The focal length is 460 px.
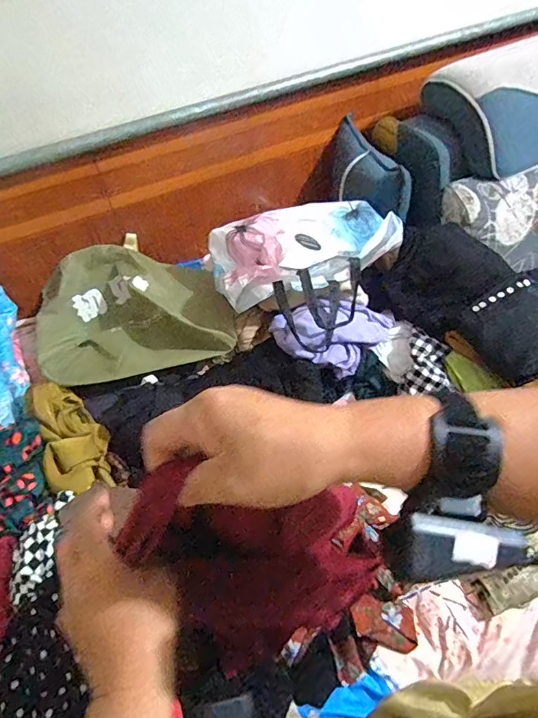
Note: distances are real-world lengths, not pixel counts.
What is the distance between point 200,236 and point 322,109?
470mm

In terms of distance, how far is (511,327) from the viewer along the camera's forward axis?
2.836 ft

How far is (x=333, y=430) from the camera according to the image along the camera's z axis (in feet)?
0.782

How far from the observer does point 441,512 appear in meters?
0.241

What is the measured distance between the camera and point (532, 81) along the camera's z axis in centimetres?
130.5

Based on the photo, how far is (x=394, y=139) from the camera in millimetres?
1222

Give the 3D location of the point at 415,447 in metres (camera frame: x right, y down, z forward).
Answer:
(0.076, 0.045, 0.237)

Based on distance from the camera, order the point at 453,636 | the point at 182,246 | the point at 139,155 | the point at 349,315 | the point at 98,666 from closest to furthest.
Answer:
1. the point at 98,666
2. the point at 453,636
3. the point at 349,315
4. the point at 139,155
5. the point at 182,246

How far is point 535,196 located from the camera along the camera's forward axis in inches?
45.06

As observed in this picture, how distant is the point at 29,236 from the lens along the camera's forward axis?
1132 mm

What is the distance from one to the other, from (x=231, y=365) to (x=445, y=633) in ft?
2.143

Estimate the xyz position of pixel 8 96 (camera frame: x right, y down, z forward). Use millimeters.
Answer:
(-571, -575, 1008)

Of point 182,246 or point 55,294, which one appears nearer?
point 55,294

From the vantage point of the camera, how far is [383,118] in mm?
1224

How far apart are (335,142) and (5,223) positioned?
2.914ft

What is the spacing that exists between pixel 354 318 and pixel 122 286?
0.609m

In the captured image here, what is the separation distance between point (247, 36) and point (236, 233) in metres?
0.542

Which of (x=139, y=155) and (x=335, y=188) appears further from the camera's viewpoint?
(x=335, y=188)

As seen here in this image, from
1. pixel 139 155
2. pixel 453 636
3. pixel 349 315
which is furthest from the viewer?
pixel 139 155

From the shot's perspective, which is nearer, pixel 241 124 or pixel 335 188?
pixel 241 124

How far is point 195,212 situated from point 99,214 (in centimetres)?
26.0

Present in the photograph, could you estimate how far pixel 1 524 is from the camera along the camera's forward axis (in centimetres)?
80.2

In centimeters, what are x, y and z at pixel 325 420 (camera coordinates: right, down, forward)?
(3.0, 3.2, 24.3)
